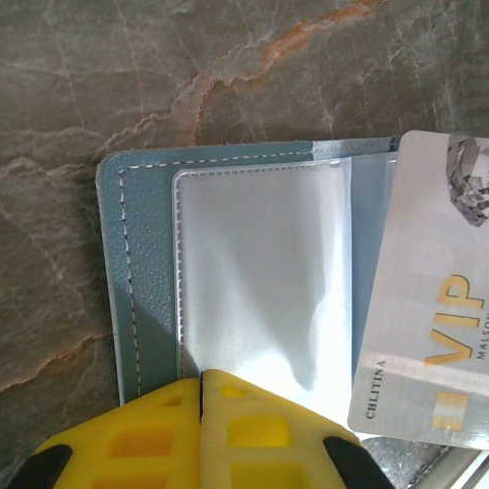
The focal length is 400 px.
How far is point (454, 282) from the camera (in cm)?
10.5
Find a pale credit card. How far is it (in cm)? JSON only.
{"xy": [444, 377], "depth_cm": 10.9}
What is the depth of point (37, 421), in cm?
7.6
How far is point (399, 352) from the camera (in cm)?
10.9
